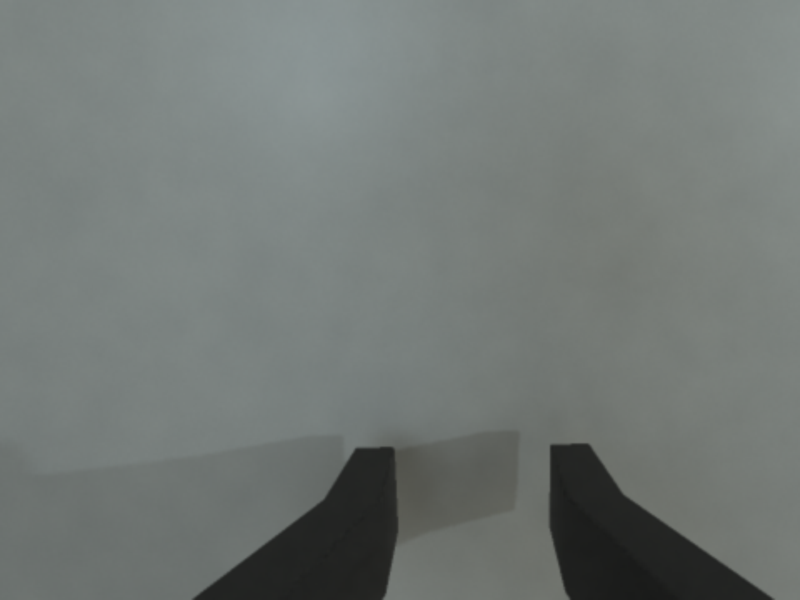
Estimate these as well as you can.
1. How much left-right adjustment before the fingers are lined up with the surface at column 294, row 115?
3.8 cm left
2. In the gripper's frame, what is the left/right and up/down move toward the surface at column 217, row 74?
5.3 cm left, then 8.9 cm up
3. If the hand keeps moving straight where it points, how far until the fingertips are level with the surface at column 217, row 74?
0.8 cm
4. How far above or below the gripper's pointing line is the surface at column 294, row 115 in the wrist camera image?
8.0 cm up
